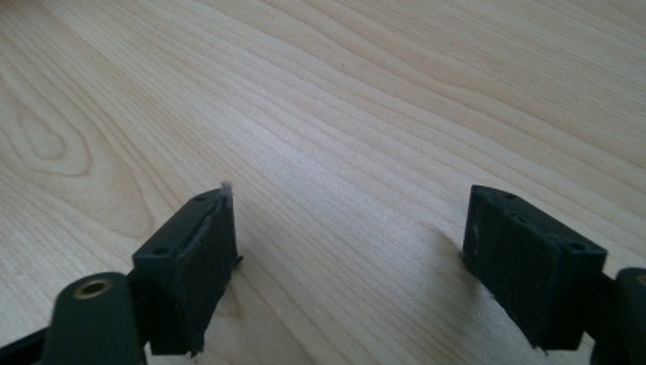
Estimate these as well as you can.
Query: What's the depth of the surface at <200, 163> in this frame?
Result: 12.8 centimetres.
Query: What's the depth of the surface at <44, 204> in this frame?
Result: 11.8 centimetres.
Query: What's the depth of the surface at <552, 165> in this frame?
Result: 13.2 centimetres.
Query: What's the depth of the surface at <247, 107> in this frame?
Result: 14.3 centimetres.
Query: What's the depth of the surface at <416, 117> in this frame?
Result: 14.2 centimetres.
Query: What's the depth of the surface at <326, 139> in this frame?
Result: 13.6 centimetres.
